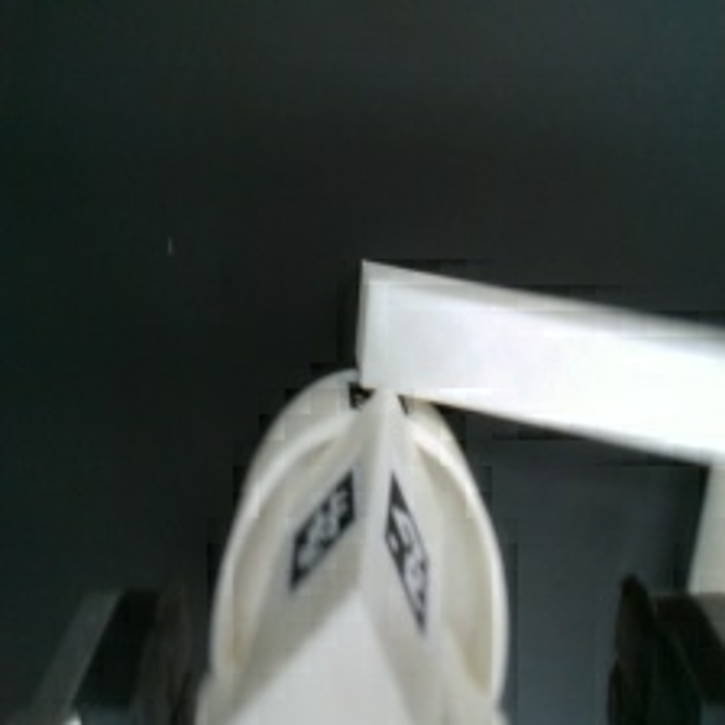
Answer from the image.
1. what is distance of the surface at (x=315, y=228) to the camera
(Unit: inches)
7
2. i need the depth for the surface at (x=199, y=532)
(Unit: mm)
196
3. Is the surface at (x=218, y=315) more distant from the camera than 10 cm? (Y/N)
Y
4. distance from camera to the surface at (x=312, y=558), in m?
0.13
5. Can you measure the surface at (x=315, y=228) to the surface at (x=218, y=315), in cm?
4
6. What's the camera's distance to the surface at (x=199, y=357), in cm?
19
